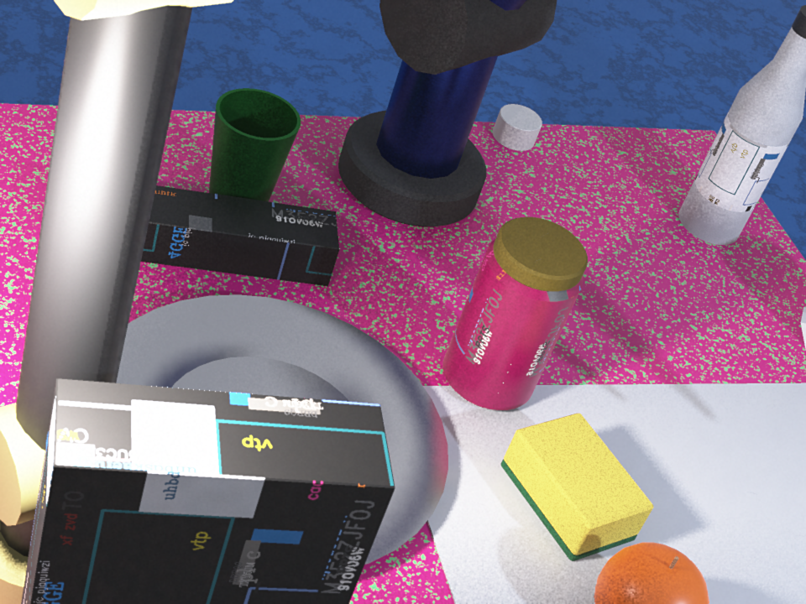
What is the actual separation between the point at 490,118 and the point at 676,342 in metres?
1.50

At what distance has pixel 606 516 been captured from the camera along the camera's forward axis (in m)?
1.00

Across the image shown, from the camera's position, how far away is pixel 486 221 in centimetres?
128.6

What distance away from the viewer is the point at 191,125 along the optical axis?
1275 millimetres

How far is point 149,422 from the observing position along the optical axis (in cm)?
71.8

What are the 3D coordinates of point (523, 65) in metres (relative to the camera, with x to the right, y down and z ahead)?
(0.235, -0.460, 2.854)

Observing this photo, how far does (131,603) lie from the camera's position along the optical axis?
2.508 ft

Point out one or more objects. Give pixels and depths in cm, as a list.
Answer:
- jar [515,313]: 103.8 cm
- cup [246,153]: 114.1 cm

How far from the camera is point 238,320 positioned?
1.09 metres

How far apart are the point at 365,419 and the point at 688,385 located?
1.639 feet

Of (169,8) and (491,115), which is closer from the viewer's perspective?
(169,8)

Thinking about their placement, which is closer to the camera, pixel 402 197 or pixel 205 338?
pixel 205 338

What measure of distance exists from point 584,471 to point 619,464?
0.03 meters

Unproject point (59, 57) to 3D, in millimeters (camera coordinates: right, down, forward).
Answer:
(-579, -412, 2470)

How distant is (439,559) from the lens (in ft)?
3.24

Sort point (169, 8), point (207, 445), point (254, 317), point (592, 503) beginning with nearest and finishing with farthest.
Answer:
1. point (169, 8)
2. point (207, 445)
3. point (592, 503)
4. point (254, 317)

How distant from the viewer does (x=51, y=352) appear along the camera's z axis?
2.471 ft

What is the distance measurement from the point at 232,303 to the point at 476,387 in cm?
19.3
